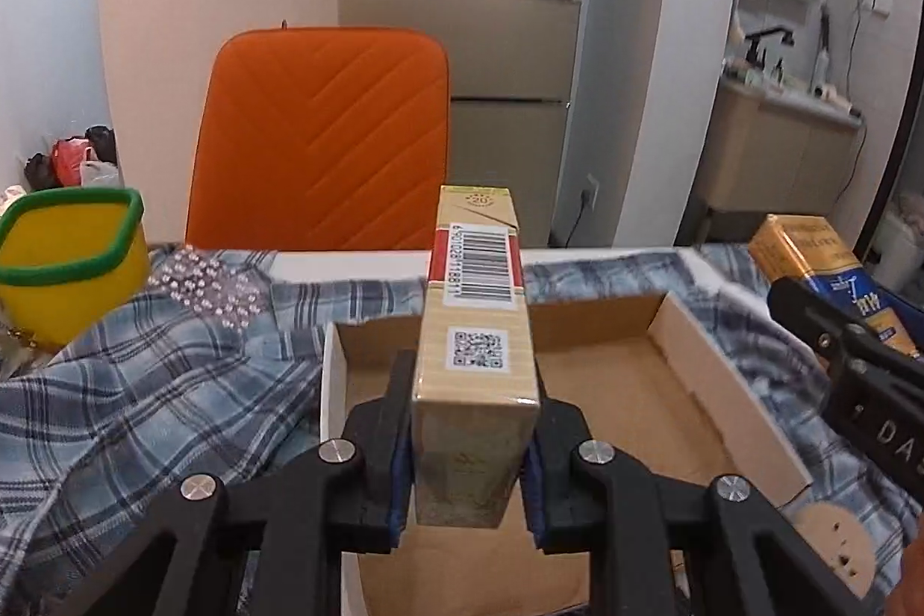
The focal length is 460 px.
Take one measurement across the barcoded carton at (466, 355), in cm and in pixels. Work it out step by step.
Physical span ≈ 2.1 cm
Opposite edges: (418, 353), (533, 360)
Span in the image = √((533 − 418)² + (360 − 353)²) = 115 px
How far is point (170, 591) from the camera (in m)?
0.039
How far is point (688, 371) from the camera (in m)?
0.281
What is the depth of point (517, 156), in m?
1.038
